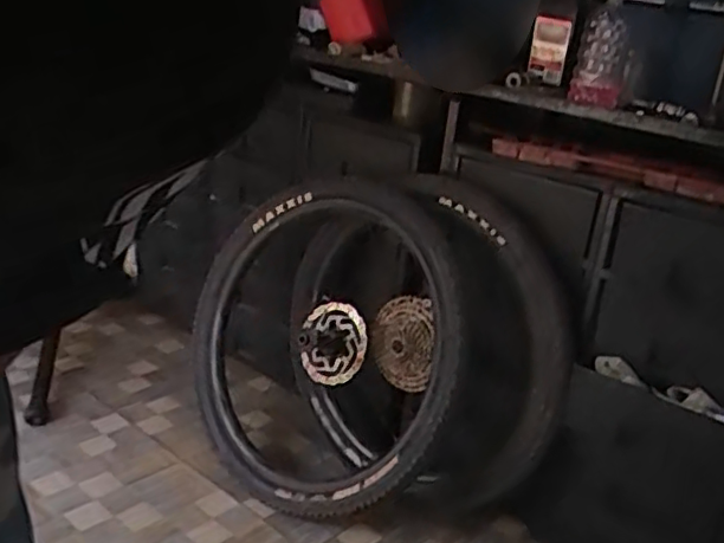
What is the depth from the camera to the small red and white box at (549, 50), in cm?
155.8
